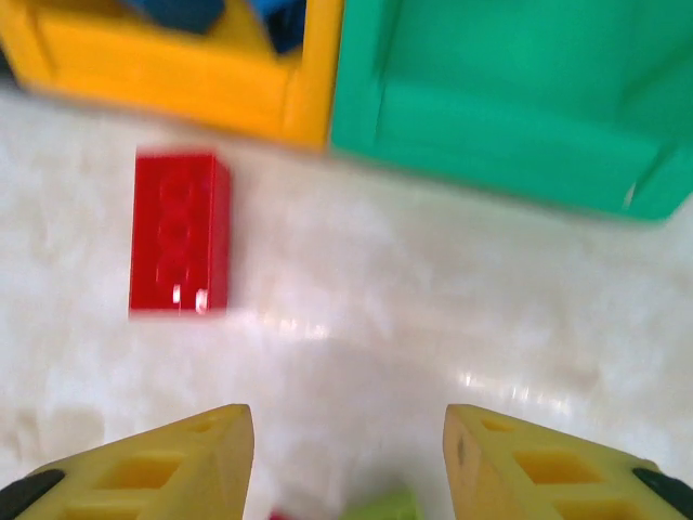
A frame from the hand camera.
In the real scene, pixel <356, 424> and the red brick @ <179, 230> are separated by 104 mm, point to point.
The red brick @ <179, 230> sits 162 mm from the camera.
In the comparison between pixel <356, 424> and pixel <284, 88>, the closer to the camera is pixel <284, 88>.
Seen from the camera, pixel <607, 325> lies at a depth of 172 mm.
In camera coordinates, pixel <28, 269> has a depth of 187 mm.
The distance from the camera to pixel <375, 239> comes out to 181 mm.
Relative to the camera, pixel <691, 272> sits at a depth of 173 mm.
Looking through the camera, pixel <39, 93> is about 195 mm away.
